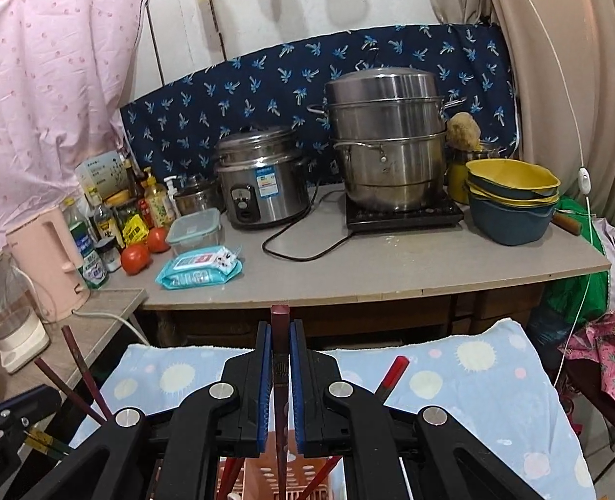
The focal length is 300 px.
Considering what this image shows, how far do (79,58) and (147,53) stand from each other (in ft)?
1.12

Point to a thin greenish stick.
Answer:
(45,442)

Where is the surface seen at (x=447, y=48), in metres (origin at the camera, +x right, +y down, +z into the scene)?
(0.472, -0.654, 0.749)

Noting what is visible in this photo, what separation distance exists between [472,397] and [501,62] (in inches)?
38.48

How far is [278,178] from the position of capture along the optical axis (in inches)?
30.41

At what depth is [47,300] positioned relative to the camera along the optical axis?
1.604 feet

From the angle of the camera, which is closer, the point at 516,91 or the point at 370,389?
the point at 370,389

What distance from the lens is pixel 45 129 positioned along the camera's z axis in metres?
0.64

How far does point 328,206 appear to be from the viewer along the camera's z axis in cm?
91.5

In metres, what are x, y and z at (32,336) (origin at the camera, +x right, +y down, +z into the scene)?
(-0.581, 0.183, 0.424)

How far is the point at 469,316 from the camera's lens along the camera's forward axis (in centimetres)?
67.6

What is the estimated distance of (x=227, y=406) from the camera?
68 mm

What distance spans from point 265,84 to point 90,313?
2.772ft

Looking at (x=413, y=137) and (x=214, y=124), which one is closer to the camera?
(x=413, y=137)

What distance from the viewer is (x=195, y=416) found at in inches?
2.40

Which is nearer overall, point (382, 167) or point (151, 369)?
point (151, 369)

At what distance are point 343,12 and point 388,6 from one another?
17.1 cm

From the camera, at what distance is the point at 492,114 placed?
750 mm
